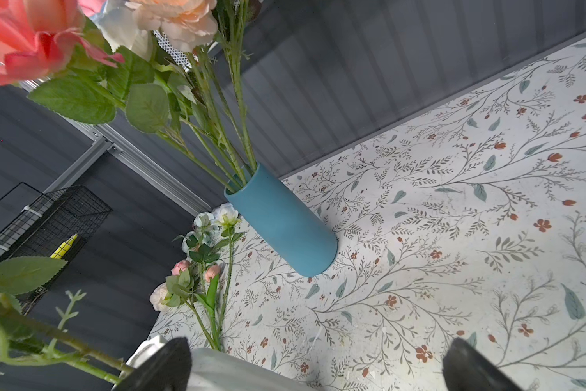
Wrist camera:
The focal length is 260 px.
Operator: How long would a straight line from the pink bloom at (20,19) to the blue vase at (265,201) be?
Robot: 276 mm.
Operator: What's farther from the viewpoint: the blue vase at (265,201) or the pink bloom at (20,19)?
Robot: The blue vase.
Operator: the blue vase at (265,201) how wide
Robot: 83 mm.
